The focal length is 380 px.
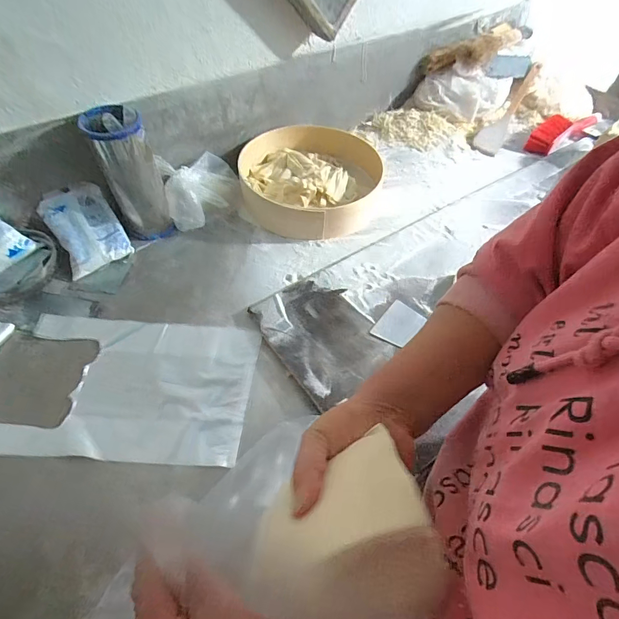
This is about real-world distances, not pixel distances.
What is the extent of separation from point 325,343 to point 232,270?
0.787ft

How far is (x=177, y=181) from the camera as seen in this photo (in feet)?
2.462

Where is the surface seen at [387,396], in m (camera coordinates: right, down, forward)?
(0.062, 0.069, 0.297)

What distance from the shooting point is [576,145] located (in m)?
1.081

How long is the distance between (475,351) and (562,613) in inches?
7.25

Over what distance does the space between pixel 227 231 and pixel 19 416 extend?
1.482 ft

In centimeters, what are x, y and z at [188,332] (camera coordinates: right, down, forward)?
(-19.4, 3.9, 62.7)

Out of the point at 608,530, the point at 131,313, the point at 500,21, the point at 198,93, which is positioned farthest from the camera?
the point at 500,21

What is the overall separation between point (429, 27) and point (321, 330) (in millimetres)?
1008

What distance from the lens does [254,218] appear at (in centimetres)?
80.5

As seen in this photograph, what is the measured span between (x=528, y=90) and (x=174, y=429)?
1.437 metres

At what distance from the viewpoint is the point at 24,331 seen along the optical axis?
24.95 inches

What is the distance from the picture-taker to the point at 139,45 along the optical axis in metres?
0.636

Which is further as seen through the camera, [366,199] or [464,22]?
[464,22]

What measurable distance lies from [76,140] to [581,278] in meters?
0.722

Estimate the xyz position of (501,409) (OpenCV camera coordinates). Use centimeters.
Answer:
(12.5, 6.5, 23.9)

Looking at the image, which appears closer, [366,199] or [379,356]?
[379,356]

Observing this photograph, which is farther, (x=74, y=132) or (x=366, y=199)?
(x=366, y=199)

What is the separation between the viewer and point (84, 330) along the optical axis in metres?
0.635

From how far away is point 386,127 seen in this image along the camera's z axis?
1.096 metres

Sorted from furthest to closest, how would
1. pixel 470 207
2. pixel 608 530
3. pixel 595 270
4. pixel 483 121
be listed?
pixel 483 121
pixel 470 207
pixel 595 270
pixel 608 530

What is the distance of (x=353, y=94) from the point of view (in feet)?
3.554

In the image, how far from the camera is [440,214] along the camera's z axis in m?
0.845
